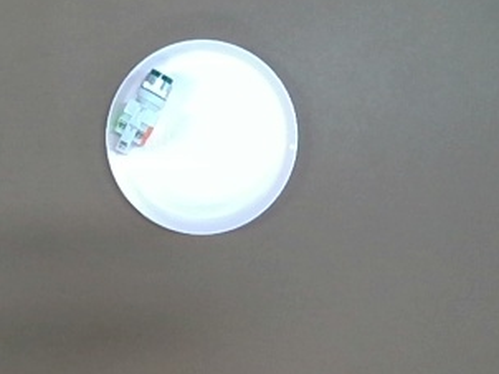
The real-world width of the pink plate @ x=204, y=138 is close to 19 centimeters.
